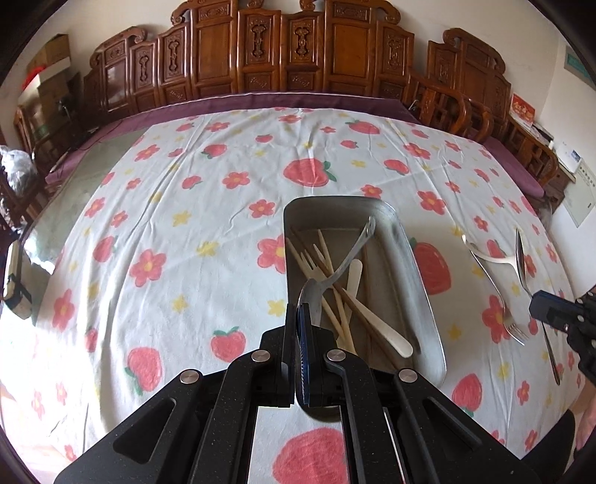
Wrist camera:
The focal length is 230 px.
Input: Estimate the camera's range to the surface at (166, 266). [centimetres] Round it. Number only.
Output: 25
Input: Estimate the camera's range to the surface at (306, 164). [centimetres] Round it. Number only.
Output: 36
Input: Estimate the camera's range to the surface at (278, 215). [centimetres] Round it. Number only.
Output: 29
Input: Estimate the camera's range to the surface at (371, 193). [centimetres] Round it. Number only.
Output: 33
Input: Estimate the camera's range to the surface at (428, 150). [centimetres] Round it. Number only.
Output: 43
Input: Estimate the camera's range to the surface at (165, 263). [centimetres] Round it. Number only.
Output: 25
